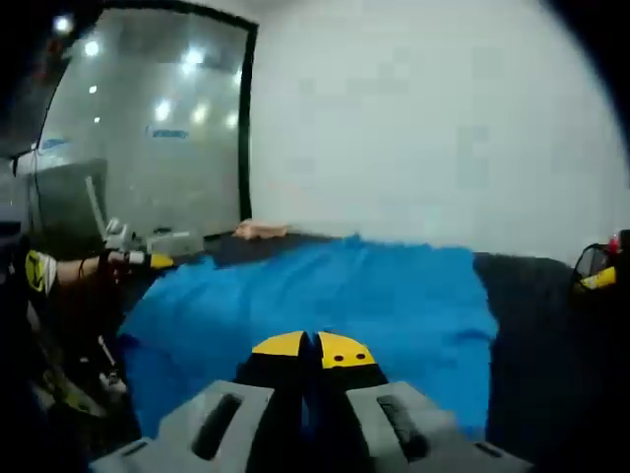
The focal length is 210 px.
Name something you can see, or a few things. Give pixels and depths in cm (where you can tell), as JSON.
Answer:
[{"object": "glass partition", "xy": [148, 128]}, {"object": "blue cloth", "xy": [325, 296], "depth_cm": 28.6}]

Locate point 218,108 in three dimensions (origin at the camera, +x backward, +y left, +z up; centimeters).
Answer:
(-90.2, 52.8, 69.8)

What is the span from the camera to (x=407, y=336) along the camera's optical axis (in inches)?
7.05

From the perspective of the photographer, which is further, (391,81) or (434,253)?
(391,81)

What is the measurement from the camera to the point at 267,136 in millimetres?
962

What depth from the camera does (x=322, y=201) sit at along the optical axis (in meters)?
0.807

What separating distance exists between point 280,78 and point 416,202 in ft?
2.987

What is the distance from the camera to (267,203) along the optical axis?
1026mm

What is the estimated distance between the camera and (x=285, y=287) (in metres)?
0.320

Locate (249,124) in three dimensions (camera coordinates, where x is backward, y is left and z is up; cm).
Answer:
(-104.2, 37.3, 64.3)

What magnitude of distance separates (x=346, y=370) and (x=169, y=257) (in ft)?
1.967

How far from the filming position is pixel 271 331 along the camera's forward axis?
20.2 centimetres

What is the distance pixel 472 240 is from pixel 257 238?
727 mm

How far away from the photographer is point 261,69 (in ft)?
3.052

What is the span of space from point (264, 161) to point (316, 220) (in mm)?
443

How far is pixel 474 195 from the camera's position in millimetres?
444

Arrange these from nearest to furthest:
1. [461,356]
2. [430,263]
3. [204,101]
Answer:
[461,356]
[430,263]
[204,101]

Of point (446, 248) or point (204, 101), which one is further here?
point (204, 101)
